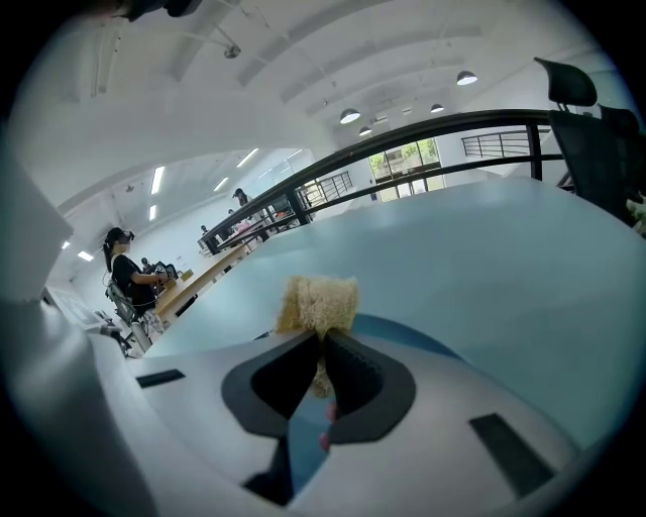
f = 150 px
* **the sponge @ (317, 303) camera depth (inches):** 4.0
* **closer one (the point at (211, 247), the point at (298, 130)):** point at (211, 247)
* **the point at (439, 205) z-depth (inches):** 13.1
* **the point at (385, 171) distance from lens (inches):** 228.5
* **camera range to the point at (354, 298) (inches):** 4.1
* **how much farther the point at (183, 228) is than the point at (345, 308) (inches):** 162.6
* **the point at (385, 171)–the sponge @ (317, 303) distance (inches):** 283.7
